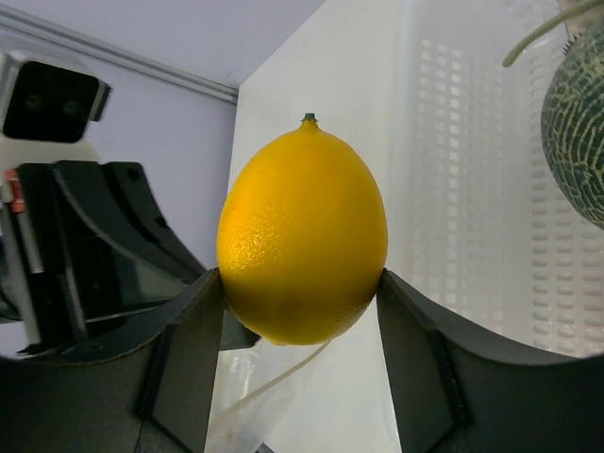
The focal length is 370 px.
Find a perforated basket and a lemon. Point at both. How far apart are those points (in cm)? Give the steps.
Perforated basket: pixel (492, 243), depth ≈ 30.2 cm
Lemon: pixel (303, 235), depth ≈ 11.9 cm
Offset in the image plane ≈ 15.4 cm
Depth offset = 30.2 − 11.9 = 18.3 cm
Straight-line distance = √(offset in the image plane² + depth offset²) = √(15.4² + 18.3²) = 23.9 cm
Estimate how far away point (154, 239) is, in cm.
18.1
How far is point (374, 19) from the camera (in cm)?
47.9
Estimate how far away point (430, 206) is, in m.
0.270
